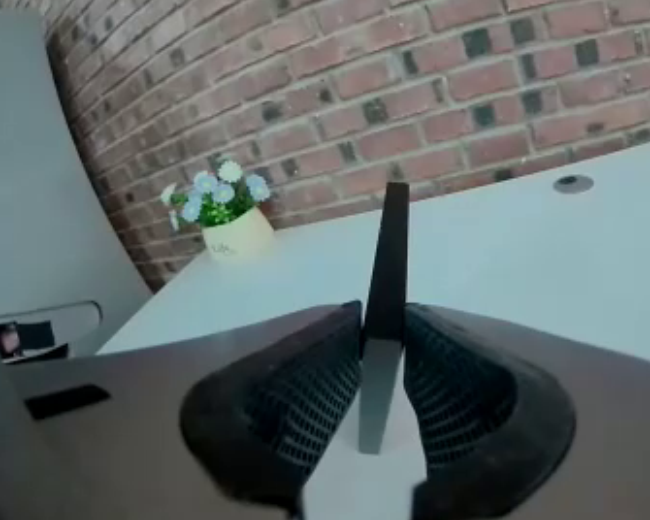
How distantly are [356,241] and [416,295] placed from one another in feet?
0.546

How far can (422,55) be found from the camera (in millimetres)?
352

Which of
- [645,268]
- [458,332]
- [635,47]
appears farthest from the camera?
[635,47]

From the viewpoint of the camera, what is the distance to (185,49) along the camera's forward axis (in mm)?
467

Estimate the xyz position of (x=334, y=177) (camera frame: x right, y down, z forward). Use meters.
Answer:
(0.015, -0.150, 0.529)

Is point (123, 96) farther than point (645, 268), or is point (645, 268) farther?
point (123, 96)

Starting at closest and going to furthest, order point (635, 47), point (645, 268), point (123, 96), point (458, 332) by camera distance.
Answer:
point (458, 332) → point (645, 268) → point (635, 47) → point (123, 96)

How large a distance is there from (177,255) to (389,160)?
2.132ft

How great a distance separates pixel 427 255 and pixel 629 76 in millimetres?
451

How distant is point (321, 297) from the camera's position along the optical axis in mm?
381

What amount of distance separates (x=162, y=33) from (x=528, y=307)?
754mm

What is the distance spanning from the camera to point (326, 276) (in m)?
0.414

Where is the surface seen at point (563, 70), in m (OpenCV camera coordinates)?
(0.361, -0.269, 0.287)

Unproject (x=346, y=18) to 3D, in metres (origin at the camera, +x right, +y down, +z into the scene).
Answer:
(0.018, -0.366, 0.352)

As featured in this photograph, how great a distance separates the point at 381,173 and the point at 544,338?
45.7 cm

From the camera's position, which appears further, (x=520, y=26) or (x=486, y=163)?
(x=486, y=163)

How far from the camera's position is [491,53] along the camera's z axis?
314 mm

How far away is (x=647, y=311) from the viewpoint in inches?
6.31

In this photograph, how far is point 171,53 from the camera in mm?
481

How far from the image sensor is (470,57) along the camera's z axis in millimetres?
329

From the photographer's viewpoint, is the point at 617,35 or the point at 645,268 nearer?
the point at 645,268

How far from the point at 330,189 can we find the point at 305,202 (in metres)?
0.064

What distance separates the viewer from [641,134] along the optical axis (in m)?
0.291
